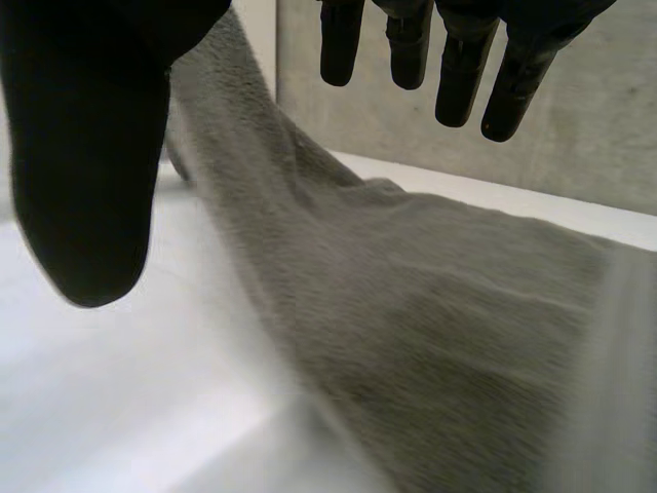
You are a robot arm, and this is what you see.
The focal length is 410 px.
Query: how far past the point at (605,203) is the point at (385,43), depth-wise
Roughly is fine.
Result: 160 mm.
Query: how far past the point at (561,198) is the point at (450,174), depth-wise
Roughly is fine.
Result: 113 mm.
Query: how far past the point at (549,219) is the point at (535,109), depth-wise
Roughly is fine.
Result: 79 mm.
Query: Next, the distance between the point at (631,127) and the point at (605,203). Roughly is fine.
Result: 104 mm.
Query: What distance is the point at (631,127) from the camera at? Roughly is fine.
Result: 527 mm.
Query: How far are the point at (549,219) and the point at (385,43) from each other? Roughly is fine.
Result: 430 mm.
